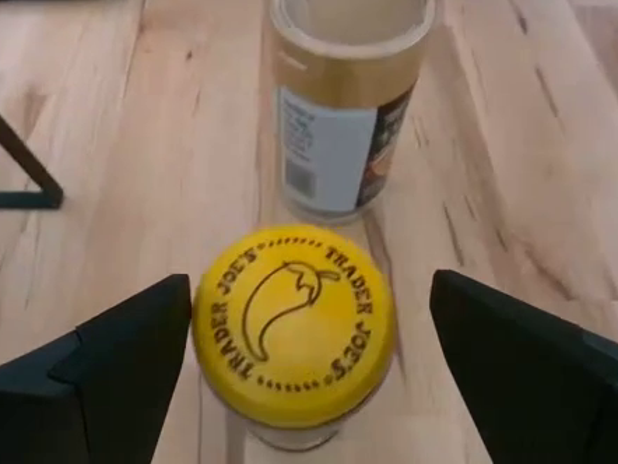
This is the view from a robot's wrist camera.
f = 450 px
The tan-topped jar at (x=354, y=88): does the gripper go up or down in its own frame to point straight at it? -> Go up.
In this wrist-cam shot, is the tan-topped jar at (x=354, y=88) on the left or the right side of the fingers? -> Confirmed: right.
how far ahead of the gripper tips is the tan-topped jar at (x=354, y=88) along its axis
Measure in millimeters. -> 68 millimeters.
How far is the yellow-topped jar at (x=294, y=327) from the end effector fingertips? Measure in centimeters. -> 1.0 centimeters away.
